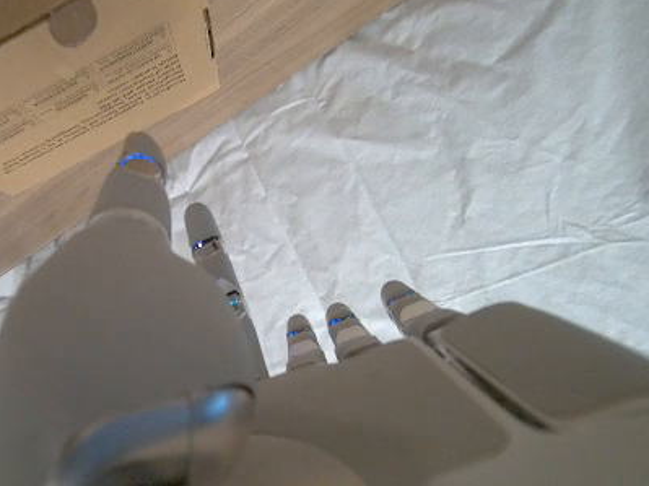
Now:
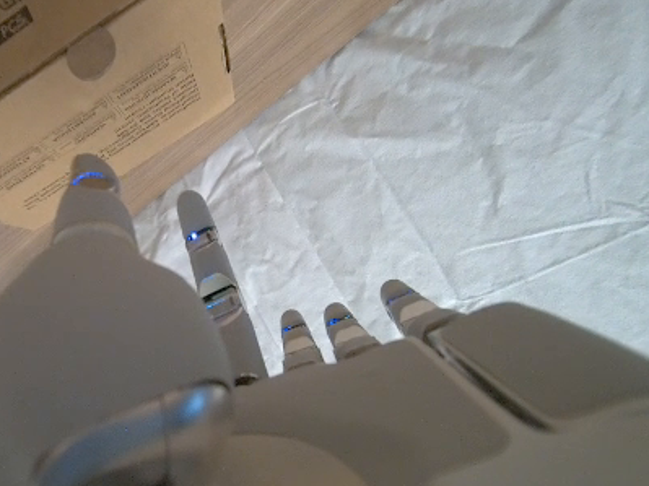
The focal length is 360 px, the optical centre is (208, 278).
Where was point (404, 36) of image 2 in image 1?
[392, 44]
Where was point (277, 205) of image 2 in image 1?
[259, 198]
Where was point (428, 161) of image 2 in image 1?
[405, 168]
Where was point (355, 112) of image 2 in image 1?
[341, 114]
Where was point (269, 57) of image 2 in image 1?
[260, 49]
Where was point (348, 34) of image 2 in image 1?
[340, 36]
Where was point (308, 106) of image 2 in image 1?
[296, 103]
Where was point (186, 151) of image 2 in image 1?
[174, 135]
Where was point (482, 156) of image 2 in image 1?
[455, 168]
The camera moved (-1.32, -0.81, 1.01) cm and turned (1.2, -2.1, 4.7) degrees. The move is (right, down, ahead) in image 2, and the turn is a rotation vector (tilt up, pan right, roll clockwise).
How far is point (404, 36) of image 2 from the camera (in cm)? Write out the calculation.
In image 1: (392, 44)
Lens distortion: small, but non-square pixels can throw off triangulation
Depth ≈ 43.2 cm
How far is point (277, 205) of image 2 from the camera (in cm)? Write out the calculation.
In image 1: (259, 198)
Lens distortion: small, but non-square pixels can throw off triangulation
Depth ≈ 52.1 cm
